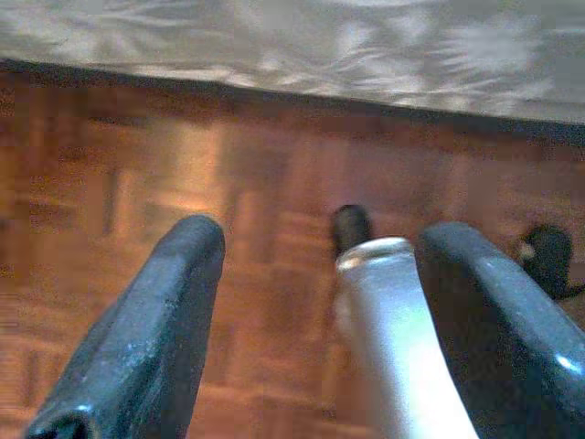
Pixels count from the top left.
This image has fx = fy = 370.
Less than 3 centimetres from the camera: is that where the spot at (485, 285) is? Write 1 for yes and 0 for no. 0
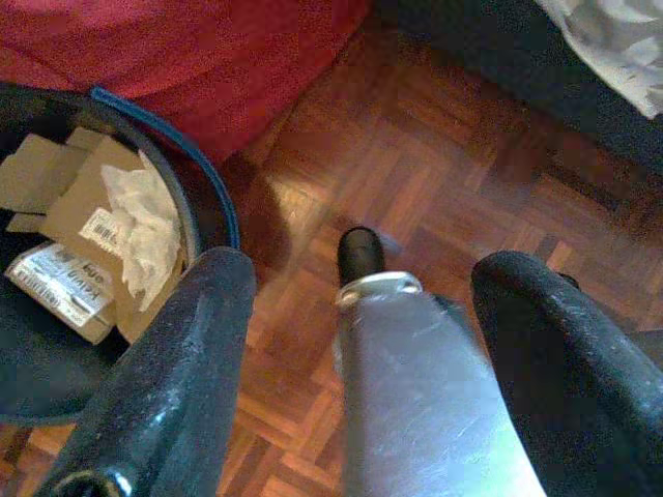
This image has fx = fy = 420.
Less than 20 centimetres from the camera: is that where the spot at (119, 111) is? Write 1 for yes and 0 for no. 0
